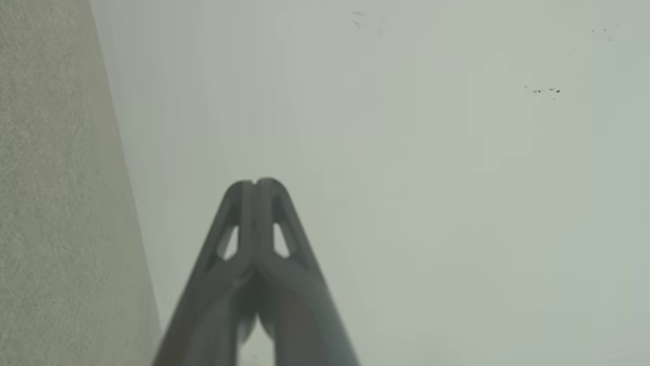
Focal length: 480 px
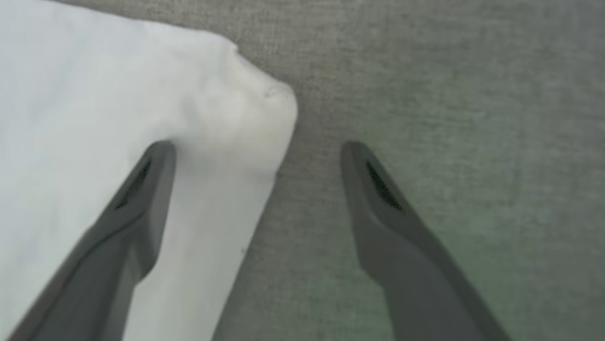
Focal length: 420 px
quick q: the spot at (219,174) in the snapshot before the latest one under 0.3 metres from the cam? nope
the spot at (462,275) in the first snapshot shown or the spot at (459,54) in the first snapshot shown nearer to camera spot at (459,54) in the first snapshot shown
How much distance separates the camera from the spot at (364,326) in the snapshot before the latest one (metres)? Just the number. 0.90
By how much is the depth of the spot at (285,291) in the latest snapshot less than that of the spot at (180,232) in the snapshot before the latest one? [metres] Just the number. 0.63
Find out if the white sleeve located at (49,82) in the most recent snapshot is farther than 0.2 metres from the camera nope
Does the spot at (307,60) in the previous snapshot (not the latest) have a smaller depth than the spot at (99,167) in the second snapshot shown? nope
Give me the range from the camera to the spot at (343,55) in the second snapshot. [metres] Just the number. 0.11
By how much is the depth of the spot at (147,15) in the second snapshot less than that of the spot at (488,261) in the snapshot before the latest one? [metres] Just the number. 0.72
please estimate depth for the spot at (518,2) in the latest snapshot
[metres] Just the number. 0.11
